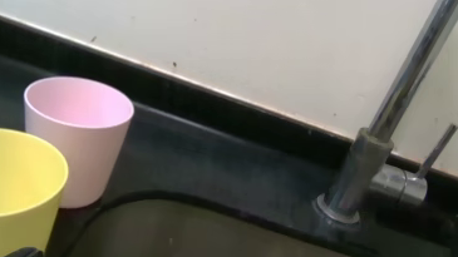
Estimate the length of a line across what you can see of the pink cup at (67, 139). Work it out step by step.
Actual size ≈ 7.0 cm
Edge pixels: (25, 125), (117, 157)
Size in pixels = √((117 − 25)² + (157 − 125)²) = 97 px
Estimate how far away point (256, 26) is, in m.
0.474
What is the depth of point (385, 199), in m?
0.445
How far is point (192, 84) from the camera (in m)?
0.504
